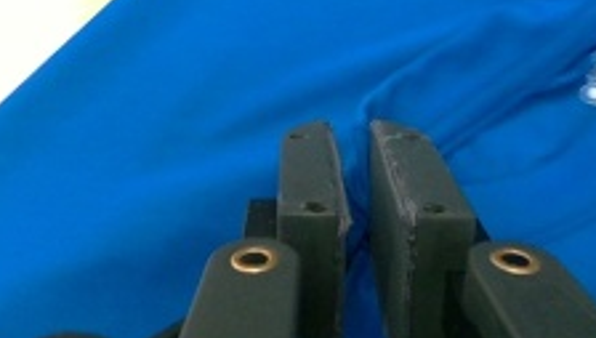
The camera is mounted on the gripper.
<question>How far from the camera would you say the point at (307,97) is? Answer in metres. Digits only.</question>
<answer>0.156</answer>
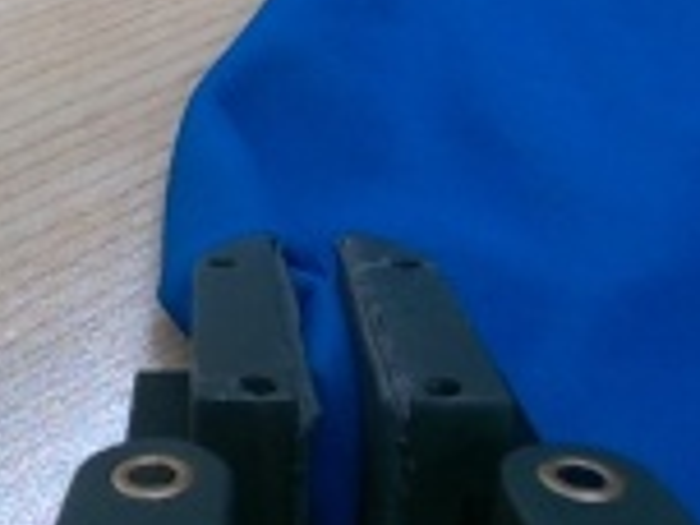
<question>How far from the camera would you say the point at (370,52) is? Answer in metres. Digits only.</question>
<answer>0.133</answer>
